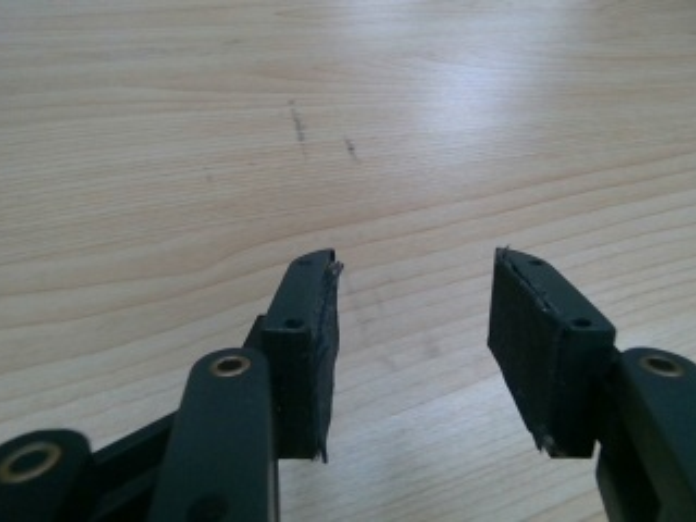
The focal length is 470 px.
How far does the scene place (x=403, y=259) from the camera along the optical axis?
0.596 ft

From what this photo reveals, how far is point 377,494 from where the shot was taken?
135 mm

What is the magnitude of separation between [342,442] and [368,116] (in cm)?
15.2

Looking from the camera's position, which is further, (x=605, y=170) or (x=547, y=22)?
(x=547, y=22)

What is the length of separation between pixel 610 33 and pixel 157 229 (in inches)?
11.82

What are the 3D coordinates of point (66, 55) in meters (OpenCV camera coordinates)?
(-0.138, -0.101, 0.235)

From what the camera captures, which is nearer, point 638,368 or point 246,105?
point 638,368

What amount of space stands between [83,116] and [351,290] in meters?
0.145

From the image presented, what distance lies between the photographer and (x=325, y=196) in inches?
7.74

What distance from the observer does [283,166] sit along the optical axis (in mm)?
205

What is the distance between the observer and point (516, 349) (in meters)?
0.089

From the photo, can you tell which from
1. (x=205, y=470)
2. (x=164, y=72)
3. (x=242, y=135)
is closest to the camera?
(x=205, y=470)

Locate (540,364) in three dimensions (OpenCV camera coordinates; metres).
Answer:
(0.033, 0.018, 0.079)

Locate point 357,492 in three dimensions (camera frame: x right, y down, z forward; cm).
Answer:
(0.3, 6.6, 13.5)

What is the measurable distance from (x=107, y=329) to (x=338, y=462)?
0.282 ft

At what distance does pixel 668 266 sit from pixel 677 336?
0.033m

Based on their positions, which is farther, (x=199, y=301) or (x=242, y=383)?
(x=199, y=301)

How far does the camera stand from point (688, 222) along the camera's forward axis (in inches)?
8.13

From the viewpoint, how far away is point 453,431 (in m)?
0.146

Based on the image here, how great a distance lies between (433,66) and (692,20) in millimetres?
212

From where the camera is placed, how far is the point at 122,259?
172 mm

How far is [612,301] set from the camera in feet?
0.586

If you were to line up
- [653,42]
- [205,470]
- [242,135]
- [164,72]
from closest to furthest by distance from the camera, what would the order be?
[205,470] → [242,135] → [164,72] → [653,42]
